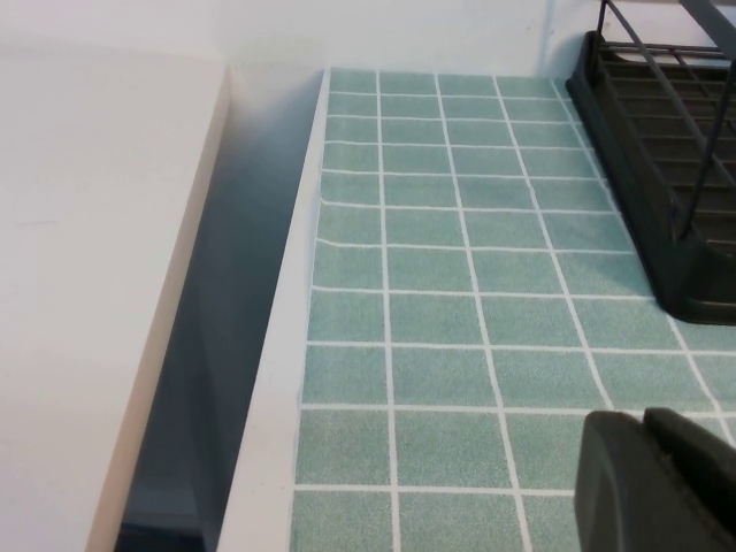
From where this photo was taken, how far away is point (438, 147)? The camera is separated from point (438, 147) by 50.4 centimetres.
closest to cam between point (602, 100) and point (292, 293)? Of point (602, 100) and point (292, 293), the one in front from the camera's view is point (292, 293).
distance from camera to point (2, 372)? The z-distance from the camera to point (2, 372) is 32.1 centimetres.
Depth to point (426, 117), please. The distance from the camera to point (426, 117) is 54.0 centimetres.
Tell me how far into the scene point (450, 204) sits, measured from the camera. In this image, the depth of point (450, 204) is roughly 44.6 centimetres.
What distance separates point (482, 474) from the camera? Looking through the camera, point (482, 474) is about 28.5 centimetres away.
